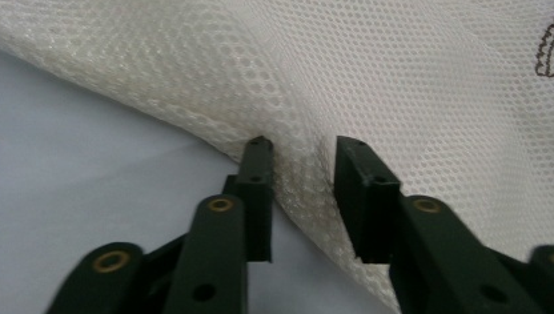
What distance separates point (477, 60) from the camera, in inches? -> around 7.6 in
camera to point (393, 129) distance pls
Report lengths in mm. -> around 157 mm
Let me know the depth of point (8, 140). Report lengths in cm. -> around 11.5 cm
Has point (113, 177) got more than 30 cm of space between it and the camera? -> no
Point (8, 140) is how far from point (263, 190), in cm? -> around 11.2 cm
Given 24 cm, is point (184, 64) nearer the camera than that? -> yes
